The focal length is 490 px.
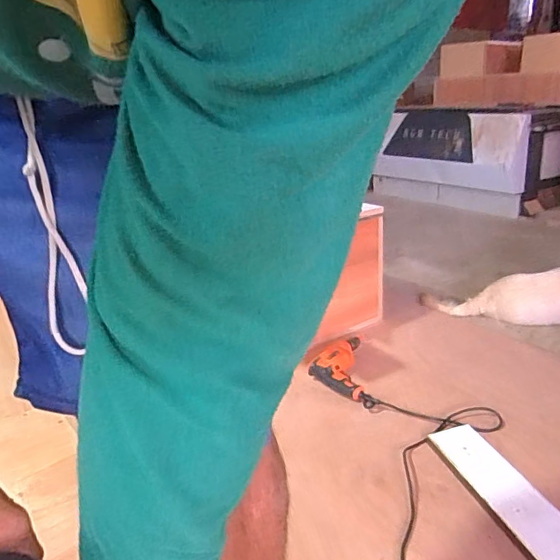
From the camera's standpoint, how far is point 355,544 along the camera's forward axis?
34.14 inches

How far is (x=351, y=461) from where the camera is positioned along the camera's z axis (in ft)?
3.537

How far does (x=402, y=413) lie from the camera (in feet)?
3.948

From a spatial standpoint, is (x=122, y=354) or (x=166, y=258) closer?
(x=166, y=258)

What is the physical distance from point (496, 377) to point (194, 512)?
1290mm

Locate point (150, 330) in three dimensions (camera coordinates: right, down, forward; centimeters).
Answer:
(-5.3, 2.3, 22.0)

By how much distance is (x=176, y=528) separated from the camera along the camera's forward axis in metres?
0.263

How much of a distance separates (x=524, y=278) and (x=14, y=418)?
5.032ft

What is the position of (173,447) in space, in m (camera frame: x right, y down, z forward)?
(-0.050, 0.083, 0.246)

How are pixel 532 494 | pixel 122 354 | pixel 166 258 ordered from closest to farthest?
pixel 166 258
pixel 122 354
pixel 532 494

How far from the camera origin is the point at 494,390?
4.191 feet

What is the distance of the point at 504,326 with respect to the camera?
1.628 m

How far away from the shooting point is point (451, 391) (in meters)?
1.293

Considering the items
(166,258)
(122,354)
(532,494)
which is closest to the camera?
(166,258)

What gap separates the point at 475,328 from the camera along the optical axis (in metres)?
1.662

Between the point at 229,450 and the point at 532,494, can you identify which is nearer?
the point at 229,450

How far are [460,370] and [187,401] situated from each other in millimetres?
1342

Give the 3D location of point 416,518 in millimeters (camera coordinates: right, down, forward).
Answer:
(265, 457, 897)

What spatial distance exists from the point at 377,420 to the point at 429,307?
0.762 m

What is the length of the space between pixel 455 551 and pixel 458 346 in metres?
0.853

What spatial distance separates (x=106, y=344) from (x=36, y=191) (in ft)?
0.626

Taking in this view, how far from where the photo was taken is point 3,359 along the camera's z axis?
0.899m
